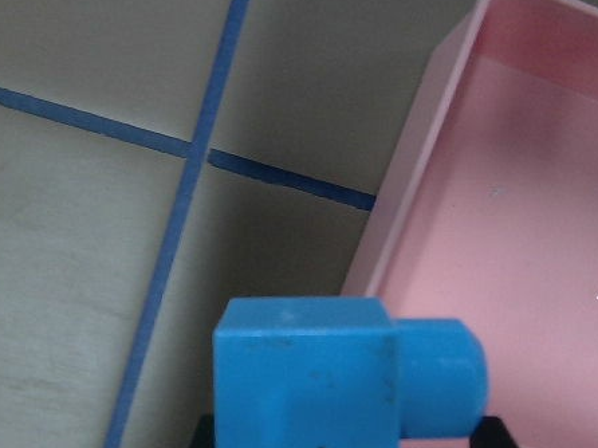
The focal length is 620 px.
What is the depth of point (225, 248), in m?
0.378
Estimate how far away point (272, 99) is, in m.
0.370
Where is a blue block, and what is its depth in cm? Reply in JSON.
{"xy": [305, 419], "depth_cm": 12.2}
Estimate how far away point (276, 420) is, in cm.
12.3
